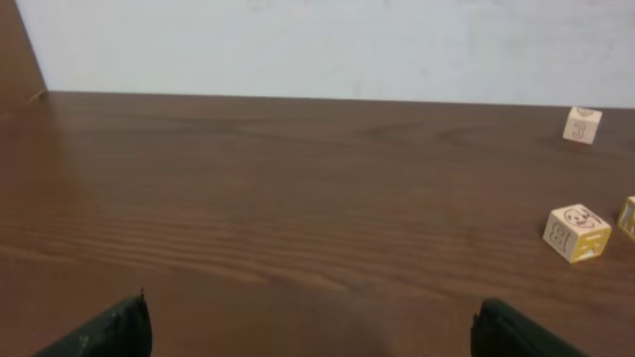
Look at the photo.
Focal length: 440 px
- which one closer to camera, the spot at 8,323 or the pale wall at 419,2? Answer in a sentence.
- The spot at 8,323 is closer to the camera.
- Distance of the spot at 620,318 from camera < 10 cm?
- no
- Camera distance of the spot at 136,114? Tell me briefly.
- Maybe 59.9 cm.
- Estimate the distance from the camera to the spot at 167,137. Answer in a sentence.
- The spot at 167,137 sits about 53.5 cm away.
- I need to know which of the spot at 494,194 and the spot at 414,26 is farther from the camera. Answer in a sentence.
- The spot at 414,26 is further away.
